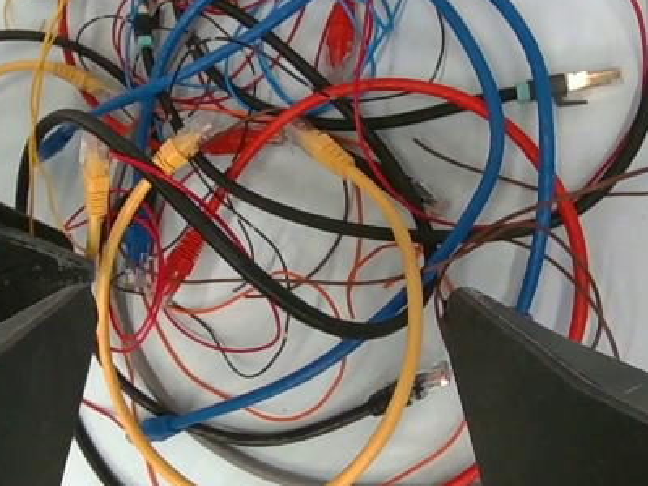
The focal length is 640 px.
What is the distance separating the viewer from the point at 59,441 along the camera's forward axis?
0.123m

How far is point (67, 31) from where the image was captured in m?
0.366

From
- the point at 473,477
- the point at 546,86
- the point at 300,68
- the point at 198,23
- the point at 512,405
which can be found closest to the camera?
the point at 512,405

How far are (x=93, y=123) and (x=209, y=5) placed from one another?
0.398 feet

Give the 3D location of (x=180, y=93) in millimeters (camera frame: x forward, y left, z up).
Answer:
(340, 79, 82)

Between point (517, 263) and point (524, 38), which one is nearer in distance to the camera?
point (524, 38)

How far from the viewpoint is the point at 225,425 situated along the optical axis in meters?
0.335

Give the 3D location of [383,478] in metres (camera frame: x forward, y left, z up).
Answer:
(0.311, -0.028, -0.114)

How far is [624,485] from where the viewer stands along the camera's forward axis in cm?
7.8

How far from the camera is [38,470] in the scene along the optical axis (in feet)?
0.368

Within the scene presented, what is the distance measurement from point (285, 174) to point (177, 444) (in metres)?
0.159

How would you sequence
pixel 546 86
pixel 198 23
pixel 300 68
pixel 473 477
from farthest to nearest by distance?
1. pixel 198 23
2. pixel 300 68
3. pixel 473 477
4. pixel 546 86

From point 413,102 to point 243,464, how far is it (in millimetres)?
202

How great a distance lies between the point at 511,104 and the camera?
299 millimetres

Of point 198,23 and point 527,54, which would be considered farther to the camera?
point 198,23

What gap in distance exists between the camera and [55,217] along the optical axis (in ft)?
1.219

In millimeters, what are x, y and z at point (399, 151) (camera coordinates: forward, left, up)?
(313, -36, 45)

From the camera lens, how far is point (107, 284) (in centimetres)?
31.8

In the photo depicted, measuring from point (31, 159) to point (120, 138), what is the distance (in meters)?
0.083

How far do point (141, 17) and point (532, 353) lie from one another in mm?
309

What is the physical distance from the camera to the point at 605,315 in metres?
0.287

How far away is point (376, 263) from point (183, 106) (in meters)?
0.133

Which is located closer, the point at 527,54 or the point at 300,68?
the point at 527,54
